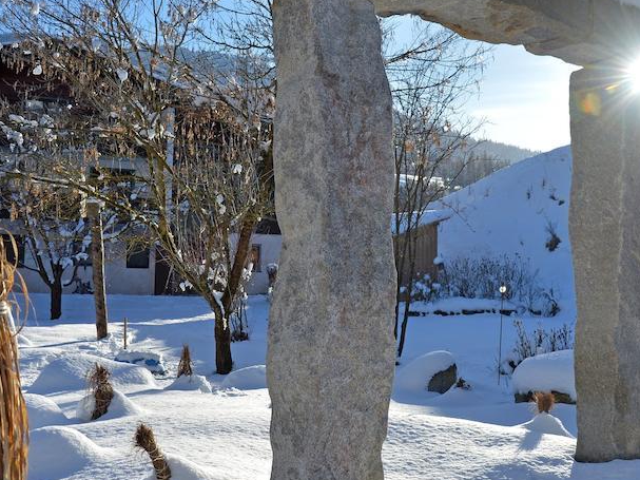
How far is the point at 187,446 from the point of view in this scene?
4762 mm

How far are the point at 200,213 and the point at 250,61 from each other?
2.25m

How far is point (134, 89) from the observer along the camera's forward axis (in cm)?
872

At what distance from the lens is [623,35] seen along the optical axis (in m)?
4.68

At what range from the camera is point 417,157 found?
11045 millimetres

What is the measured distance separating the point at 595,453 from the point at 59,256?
13675 mm

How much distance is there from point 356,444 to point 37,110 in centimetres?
1199

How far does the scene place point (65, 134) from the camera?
33.9 feet

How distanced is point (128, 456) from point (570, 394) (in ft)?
15.8

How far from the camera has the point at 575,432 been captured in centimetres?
698

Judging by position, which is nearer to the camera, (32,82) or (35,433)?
(35,433)

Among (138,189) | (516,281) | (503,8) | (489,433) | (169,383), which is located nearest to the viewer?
(503,8)

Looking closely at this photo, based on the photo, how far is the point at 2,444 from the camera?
83.4 inches

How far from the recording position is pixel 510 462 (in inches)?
184

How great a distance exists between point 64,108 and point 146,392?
8526 millimetres

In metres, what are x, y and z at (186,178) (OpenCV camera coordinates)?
(-1.58, -0.72, 9.04)

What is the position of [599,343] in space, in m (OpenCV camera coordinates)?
(1.69, 0.62, 4.71)

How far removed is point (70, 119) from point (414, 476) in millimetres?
8113

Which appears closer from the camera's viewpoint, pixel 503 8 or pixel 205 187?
pixel 503 8

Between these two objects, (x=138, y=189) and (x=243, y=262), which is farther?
(x=138, y=189)

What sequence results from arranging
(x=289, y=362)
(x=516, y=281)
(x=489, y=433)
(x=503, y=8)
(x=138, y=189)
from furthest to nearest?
(x=516, y=281) > (x=138, y=189) > (x=489, y=433) > (x=503, y=8) > (x=289, y=362)

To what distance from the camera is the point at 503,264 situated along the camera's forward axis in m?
18.9

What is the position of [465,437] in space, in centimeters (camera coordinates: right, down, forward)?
(95, 129, 515)
